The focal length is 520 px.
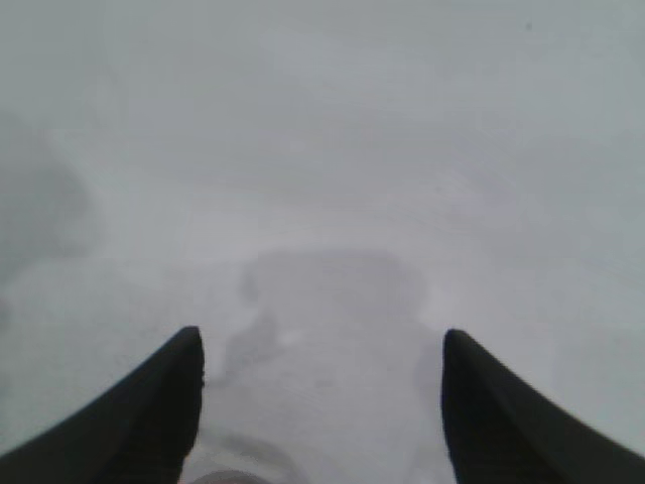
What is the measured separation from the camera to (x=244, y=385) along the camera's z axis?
0.756 feet

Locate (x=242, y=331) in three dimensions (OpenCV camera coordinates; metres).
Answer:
(-0.038, 0.046, 0.236)

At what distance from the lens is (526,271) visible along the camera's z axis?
0.787ft

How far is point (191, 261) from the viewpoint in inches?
9.67

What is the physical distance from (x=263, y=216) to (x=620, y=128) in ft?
0.590

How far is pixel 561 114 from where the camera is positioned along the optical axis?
0.847ft

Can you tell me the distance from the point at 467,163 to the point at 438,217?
0.102 feet

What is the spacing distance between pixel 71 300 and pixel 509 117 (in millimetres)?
229

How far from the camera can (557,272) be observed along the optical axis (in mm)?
240

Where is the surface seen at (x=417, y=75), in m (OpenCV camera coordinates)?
(0.047, -0.080, 0.266)

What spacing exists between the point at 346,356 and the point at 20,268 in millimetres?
159

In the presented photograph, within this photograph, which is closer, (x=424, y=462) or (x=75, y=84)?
(x=424, y=462)

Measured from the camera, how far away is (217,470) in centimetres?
22.3

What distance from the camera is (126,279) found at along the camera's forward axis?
0.802ft

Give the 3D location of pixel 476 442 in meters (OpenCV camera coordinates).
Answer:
(0.029, 0.040, 0.100)

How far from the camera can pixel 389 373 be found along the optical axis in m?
0.230

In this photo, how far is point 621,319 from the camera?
9.25 inches

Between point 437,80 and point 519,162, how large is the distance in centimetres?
5.9

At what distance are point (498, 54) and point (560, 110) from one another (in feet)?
0.139
